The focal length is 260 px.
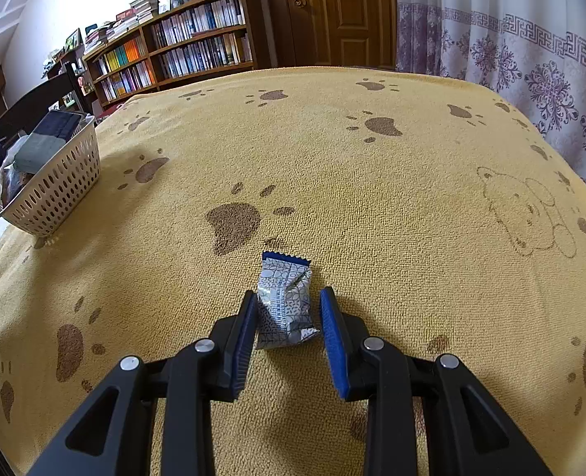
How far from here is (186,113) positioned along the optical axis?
1.005 ft

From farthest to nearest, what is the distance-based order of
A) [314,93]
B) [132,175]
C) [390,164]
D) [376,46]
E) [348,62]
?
1. [348,62]
2. [376,46]
3. [314,93]
4. [132,175]
5. [390,164]

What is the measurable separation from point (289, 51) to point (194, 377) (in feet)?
5.748

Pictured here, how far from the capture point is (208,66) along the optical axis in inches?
52.41

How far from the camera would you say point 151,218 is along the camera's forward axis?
17.8cm

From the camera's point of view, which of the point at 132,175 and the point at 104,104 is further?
the point at 104,104

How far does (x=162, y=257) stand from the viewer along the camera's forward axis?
152 millimetres

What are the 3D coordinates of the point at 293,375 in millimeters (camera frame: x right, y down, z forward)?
(0, 62, 103)

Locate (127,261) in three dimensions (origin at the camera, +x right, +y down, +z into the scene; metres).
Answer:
(-0.118, 0.017, 0.154)

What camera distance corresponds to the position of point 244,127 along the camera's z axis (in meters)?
0.252

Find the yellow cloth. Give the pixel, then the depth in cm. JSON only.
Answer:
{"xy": [393, 216], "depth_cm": 15.3}

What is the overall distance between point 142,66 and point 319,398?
2163 millimetres

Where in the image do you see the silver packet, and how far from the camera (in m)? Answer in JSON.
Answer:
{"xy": [284, 299], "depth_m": 0.116}

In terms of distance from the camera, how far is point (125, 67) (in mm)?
1325

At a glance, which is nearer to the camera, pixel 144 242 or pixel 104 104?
pixel 144 242

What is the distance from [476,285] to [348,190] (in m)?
0.106

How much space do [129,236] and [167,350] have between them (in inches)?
4.01

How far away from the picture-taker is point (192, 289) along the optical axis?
136mm

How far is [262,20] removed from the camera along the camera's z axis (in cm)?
112.5
